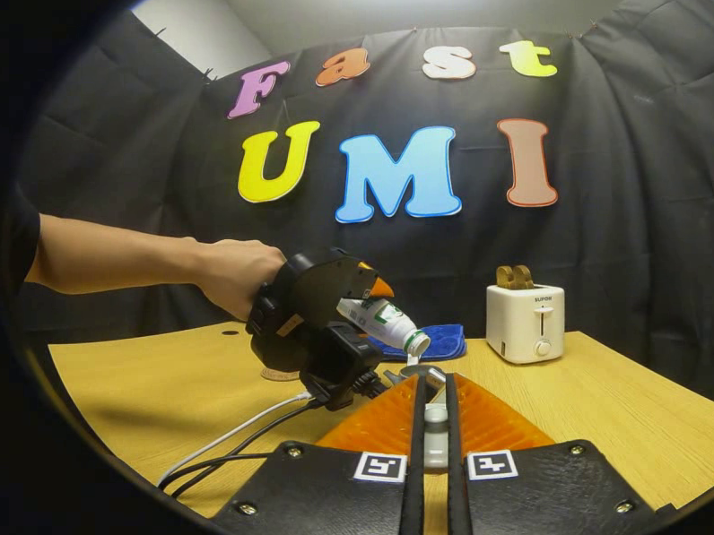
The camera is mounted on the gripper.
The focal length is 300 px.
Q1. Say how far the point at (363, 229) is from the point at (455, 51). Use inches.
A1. 35.1

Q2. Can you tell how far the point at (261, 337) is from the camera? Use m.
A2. 0.214

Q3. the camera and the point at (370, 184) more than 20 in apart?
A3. yes

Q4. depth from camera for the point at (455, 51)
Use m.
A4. 0.758

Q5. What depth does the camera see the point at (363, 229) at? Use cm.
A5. 81.0

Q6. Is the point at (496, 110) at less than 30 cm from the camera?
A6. no

